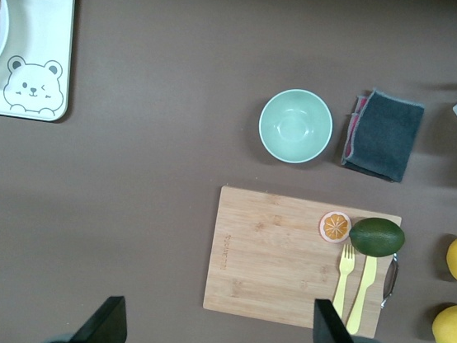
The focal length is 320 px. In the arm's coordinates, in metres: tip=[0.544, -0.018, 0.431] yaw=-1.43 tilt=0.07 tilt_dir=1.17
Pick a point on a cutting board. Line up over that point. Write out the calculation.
Cutting board: at (283, 255)
Where the gripper would land: (249, 204)
Offset right in the picture ≈ 0.059 m
Offset up in the picture ≈ -0.093 m
Picture right, in the arm's axes = (cos(yaw), sin(yaw)) = (cos(-1.43), sin(-1.43)) = (0.140, -0.990)
Picture up, in the arm's axes = (-sin(yaw), cos(yaw)) = (0.990, 0.140)
Move = offset right × picture right + offset up × picture up = 0.059 × (0.140, -0.990) + (-0.093) × (0.990, 0.140) = (-0.084, -0.071) m
Goal = tip + move = (0.544, -0.018) + (-0.084, -0.071) = (0.460, -0.089) m
Length of the move = √((-0.084)² + (-0.071)²) = 0.110 m
Lined up already (within 0.02 m)? 0.110 ≥ 0.02, so no
